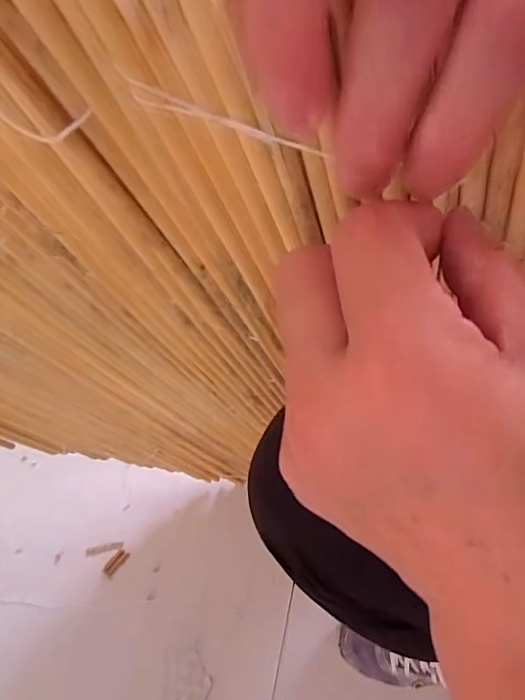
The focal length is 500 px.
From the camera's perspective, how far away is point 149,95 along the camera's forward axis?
0.160 metres

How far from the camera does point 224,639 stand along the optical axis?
1.925 feet

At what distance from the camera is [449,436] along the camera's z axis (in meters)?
0.091

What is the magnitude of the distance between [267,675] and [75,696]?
243 mm

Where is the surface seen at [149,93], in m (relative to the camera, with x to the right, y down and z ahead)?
(-0.026, -0.062, 0.160)

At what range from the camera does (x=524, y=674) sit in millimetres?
98

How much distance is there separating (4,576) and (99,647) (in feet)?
0.527

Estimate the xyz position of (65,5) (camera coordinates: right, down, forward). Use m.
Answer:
(-0.042, -0.074, 0.148)

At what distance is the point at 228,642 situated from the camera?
1.919 feet

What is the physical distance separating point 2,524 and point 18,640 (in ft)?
0.511

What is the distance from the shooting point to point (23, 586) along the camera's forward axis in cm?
65.4

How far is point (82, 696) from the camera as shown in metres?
0.588

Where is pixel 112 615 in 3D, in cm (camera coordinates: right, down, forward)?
(-18.8, 35.4, 61.5)

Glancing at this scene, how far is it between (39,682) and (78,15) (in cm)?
73.6

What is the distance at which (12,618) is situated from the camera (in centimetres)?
63.8

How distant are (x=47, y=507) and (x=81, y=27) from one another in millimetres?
679

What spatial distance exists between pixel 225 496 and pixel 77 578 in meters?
0.216

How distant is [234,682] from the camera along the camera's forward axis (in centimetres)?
56.6

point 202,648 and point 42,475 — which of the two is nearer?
point 202,648
